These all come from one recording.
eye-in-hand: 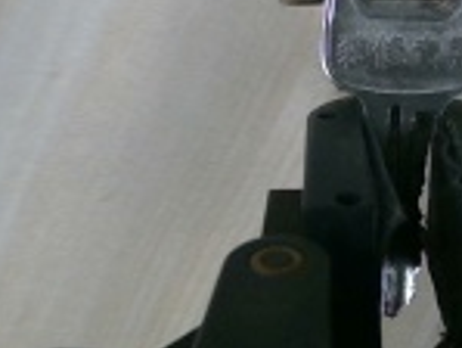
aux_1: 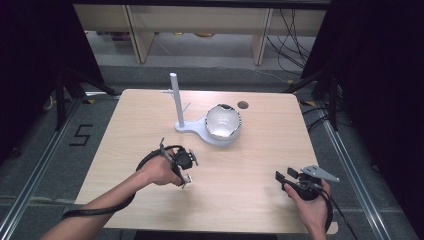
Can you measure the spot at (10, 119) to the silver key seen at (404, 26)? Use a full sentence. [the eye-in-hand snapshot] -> Going straight from the spot at (10, 119) to the silver key seen at (404, 26) covers 102 millimeters.
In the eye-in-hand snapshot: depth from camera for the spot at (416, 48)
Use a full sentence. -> The spot at (416, 48) lies at roughly 100 millimeters from the camera.
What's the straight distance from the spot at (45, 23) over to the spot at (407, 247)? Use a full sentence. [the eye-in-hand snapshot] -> The segment joining the spot at (45, 23) and the spot at (407, 247) has a length of 101 millimeters.
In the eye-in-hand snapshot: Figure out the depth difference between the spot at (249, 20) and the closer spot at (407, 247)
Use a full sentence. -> Subtracting the depth of the spot at (407, 247) from that of the spot at (249, 20) gives 52 millimeters.
